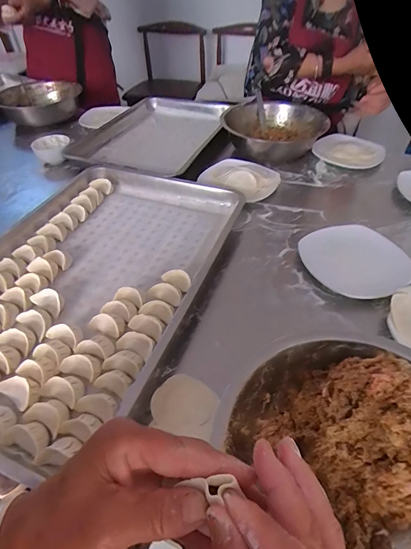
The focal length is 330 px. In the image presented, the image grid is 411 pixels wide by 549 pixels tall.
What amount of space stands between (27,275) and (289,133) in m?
0.799

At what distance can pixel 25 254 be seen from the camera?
62.6 cm

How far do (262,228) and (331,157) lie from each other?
36.7 cm

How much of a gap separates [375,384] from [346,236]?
34.6 centimetres

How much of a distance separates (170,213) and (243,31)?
5.403 feet

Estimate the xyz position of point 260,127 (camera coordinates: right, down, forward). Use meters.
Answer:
(0.167, -0.449, 0.999)

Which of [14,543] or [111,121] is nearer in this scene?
[14,543]

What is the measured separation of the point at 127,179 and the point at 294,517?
0.766m

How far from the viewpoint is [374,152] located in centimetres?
88.4

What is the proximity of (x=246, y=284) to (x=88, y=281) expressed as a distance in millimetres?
286

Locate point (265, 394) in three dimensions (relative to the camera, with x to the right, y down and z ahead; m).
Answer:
(0.072, 0.144, 0.393)

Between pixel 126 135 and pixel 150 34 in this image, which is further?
pixel 150 34

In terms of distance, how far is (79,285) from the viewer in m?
0.587

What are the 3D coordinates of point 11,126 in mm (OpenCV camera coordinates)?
(-664, -506, 1118)

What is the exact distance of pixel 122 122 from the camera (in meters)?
1.041

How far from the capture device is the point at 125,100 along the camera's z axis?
6.463 feet

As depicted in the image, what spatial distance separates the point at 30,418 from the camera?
0.398 metres

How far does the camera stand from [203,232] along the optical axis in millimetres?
678

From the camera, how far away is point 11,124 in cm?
111.9

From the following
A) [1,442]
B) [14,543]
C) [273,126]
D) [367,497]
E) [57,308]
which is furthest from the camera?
[273,126]

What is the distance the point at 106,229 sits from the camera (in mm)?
706

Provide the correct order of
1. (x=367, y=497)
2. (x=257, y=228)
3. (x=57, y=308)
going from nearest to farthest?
(x=367, y=497), (x=57, y=308), (x=257, y=228)
